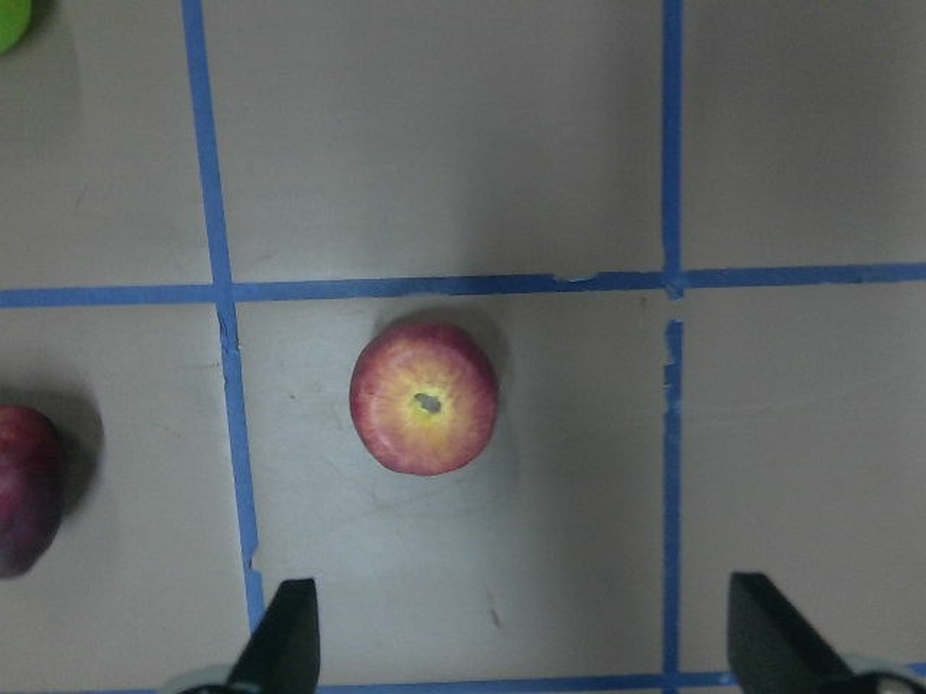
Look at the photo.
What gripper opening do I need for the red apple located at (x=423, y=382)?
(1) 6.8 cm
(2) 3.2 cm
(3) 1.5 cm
(1)
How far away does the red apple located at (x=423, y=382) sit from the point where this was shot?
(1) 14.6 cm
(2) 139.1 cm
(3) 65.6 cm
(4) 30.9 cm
(4)
